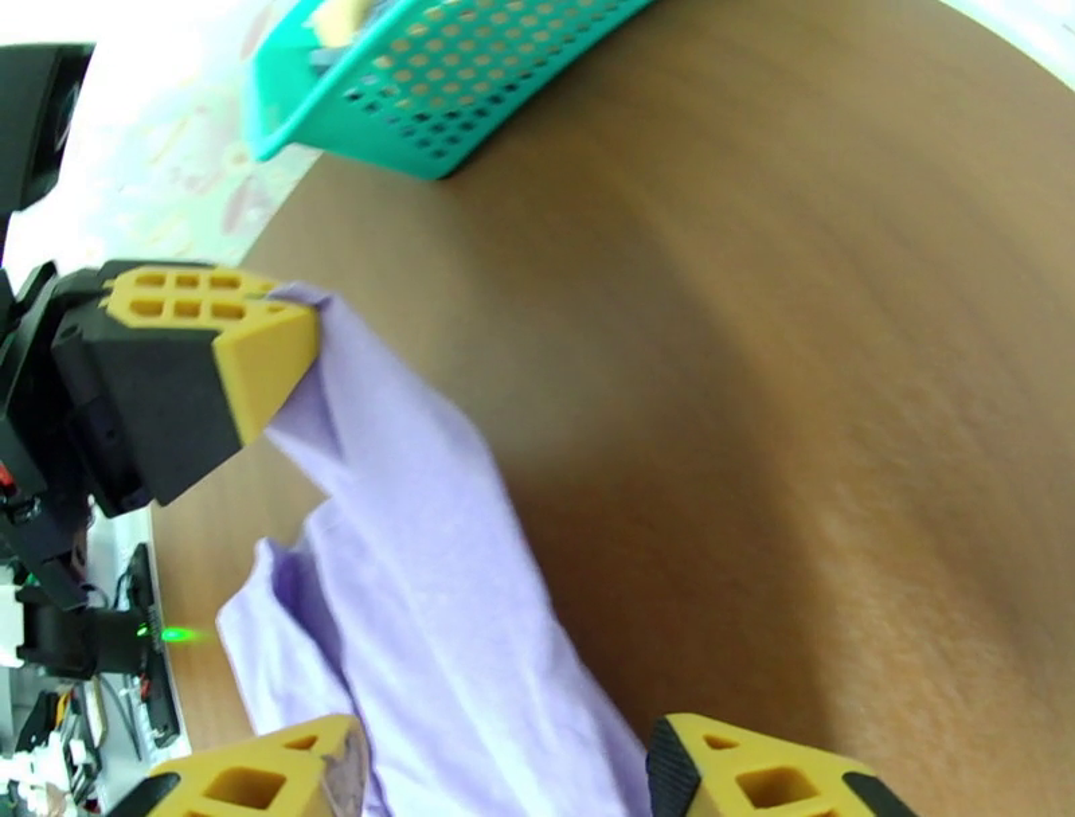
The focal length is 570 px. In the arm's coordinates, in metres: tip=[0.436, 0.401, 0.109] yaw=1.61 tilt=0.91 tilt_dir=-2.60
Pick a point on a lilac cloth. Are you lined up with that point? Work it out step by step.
Lilac cloth: pixel (363, 608)
Spot straight below the gripper: (689, 669)
Error right in the image ~ -0.154 m
Error up in the image ~ 0.021 m
Image right, in the arm's axes = (cos(yaw), sin(yaw)) = (cos(1.61), sin(1.61)) = (-0.039, 0.999)
Image up, in the arm's axes = (-sin(yaw), cos(yaw)) = (-0.999, -0.039)
Move = error right * image right + error up * image up = -0.154 * (-0.039, 0.999) + 0.021 * (-0.999, -0.039) = (-0.015, -0.155) m
Goal = tip + move = (0.436, 0.401) + (-0.015, -0.155) = (0.421, 0.246) m
Length of the move = sqrt((-0.015)**2 + (-0.155)**2) = 0.156 m
Lined up (within 0.02 m)? 0.156 >= 0.02, so no
